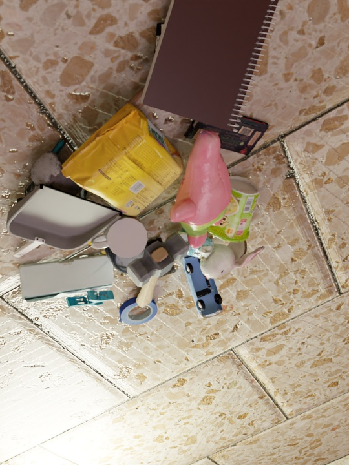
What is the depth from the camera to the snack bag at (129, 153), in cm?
101.0
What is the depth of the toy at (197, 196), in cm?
107.1
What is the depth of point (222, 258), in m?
1.202
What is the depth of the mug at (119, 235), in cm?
112.6
